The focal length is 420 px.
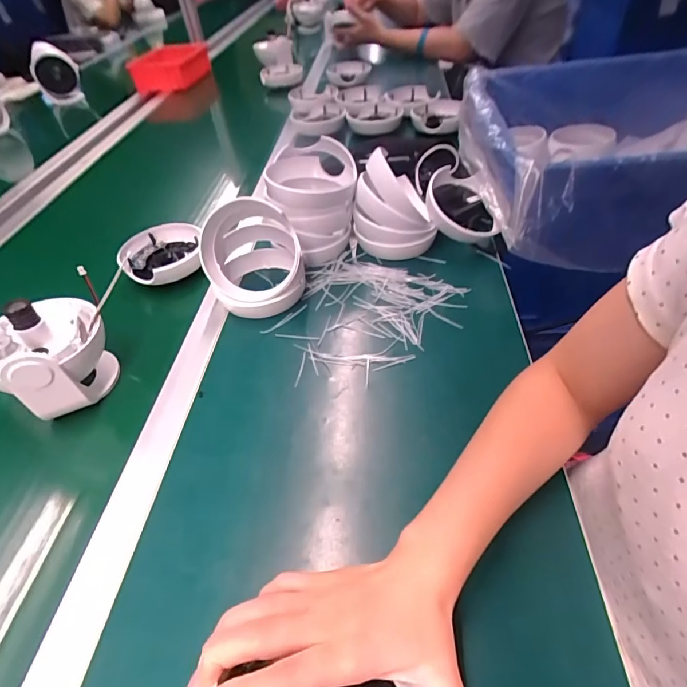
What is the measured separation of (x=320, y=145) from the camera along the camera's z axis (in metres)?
0.591

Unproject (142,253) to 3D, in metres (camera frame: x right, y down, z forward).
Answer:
(-0.290, -0.129, 0.611)

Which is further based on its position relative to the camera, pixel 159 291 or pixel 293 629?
pixel 159 291

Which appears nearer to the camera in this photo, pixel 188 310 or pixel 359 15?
pixel 188 310

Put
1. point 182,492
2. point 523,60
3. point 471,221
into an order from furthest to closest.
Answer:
point 523,60 → point 471,221 → point 182,492

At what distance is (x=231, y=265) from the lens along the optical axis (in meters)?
0.574

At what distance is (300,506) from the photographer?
349mm

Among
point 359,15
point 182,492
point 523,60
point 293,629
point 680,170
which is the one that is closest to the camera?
point 293,629

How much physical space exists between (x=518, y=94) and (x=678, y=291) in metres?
0.695

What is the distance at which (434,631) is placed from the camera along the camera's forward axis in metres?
0.233

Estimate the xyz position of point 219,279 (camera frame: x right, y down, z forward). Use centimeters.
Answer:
(-14.9, -7.7, 50.8)

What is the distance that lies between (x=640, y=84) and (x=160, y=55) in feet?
3.810

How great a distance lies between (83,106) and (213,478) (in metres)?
1.481

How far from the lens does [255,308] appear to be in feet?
1.664

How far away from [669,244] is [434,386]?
231 millimetres

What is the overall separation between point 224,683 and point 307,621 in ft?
0.157

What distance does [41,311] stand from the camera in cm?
44.1

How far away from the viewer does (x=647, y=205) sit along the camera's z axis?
19.51 inches

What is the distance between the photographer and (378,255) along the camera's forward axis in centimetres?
58.2

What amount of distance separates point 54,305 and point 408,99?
845 millimetres

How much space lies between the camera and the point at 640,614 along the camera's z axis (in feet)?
0.813

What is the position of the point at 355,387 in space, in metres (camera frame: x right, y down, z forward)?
(0.013, 0.045, 0.434)
